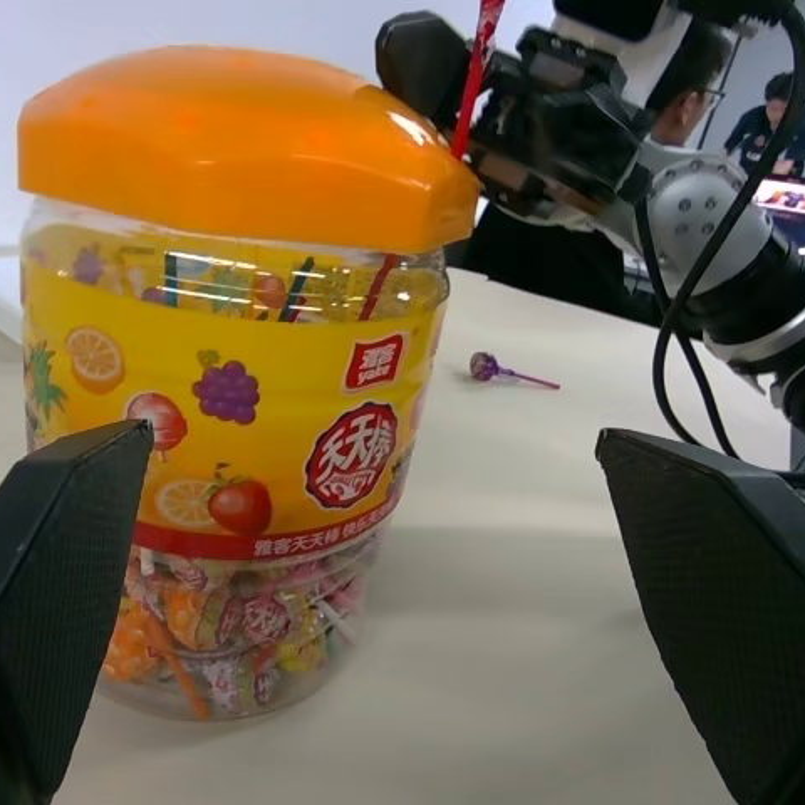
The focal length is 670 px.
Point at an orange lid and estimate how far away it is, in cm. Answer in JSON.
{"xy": [212, 141], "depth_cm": 14.7}
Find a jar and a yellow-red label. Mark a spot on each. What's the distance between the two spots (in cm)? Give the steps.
Jar: at (233, 284), depth ≈ 16.1 cm
Yellow-red label: at (285, 420), depth ≈ 17.9 cm
Offset across the image ≈ 3.5 cm
Depth offset = 17.9 - 16.1 = 1.8 cm
Straight-line distance = √(offset across the image² + depth offset²) = √(3.5² + 1.8²) = 3.9 cm
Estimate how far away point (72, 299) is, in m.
0.168
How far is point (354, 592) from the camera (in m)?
0.243
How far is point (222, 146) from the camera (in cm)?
14.7
